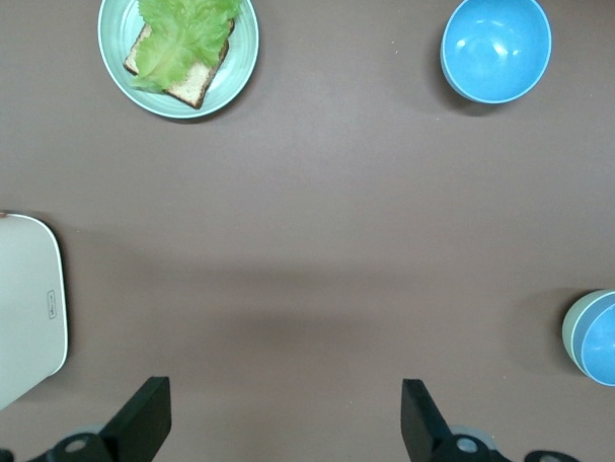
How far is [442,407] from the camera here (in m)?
0.590

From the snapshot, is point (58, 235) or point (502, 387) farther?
point (502, 387)

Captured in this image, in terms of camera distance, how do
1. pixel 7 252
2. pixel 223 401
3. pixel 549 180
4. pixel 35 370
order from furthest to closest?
1. pixel 223 401
2. pixel 549 180
3. pixel 35 370
4. pixel 7 252

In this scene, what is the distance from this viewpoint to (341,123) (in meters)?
0.529

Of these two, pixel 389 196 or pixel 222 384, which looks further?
pixel 222 384

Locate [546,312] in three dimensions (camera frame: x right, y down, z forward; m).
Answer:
(0.355, 0.121, 0.572)

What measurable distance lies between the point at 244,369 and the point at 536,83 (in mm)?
572

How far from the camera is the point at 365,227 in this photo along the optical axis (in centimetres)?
54.8

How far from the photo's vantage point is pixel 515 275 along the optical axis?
56.3 centimetres

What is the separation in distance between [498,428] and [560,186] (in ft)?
1.239

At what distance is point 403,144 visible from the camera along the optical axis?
21.05 inches

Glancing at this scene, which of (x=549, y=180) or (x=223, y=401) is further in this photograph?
(x=223, y=401)

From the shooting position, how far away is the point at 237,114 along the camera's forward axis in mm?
526

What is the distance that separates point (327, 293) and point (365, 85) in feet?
0.946

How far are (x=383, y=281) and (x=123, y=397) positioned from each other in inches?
16.69

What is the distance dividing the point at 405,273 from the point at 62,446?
0.500 metres

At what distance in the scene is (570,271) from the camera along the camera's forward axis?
22.21 inches

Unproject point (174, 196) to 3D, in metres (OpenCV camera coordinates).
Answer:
(-0.181, -0.048, 0.539)

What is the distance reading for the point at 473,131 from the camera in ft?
1.750

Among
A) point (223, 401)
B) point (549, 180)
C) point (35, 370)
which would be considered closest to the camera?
point (35, 370)

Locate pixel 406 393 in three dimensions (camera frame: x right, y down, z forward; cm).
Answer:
(3.6, 5.9, 13.9)

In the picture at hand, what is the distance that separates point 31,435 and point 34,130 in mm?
450

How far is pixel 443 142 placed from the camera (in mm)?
535
